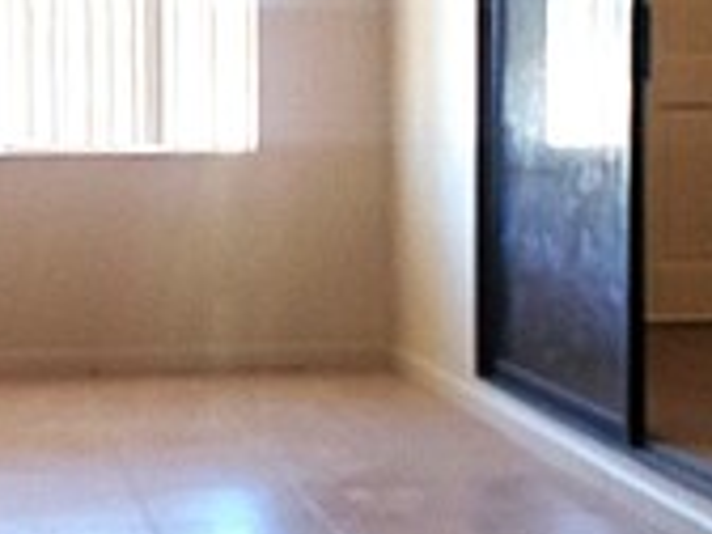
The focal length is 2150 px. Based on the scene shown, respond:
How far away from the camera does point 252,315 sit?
691cm

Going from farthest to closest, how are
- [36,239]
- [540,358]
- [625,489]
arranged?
[36,239] > [540,358] > [625,489]

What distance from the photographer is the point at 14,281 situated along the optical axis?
680 centimetres

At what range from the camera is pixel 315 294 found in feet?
22.8

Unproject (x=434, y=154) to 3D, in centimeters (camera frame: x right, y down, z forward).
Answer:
(23, -33, 631)

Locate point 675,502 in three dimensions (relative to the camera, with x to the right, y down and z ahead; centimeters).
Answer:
(64, 47, 438)

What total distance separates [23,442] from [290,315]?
61.7 inches

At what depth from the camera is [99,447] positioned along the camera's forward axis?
5.47 meters

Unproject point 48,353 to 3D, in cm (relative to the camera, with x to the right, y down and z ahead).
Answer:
(-97, 27, 682)

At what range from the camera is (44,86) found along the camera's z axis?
22.3 feet

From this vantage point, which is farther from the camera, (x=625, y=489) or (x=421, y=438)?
(x=421, y=438)

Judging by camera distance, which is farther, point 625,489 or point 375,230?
point 375,230

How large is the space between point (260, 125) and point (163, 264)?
546 mm

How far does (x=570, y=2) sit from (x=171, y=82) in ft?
6.83

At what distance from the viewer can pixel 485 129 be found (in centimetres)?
579

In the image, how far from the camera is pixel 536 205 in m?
5.42

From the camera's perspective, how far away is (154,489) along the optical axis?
4.87m

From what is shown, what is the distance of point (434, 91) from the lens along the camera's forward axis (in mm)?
6279

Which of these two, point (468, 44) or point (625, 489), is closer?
point (625, 489)

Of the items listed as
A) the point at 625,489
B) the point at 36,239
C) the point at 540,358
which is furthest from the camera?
the point at 36,239

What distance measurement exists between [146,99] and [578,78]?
2169 millimetres

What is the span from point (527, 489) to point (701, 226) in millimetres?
2788

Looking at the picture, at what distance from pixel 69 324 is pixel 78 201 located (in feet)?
1.29
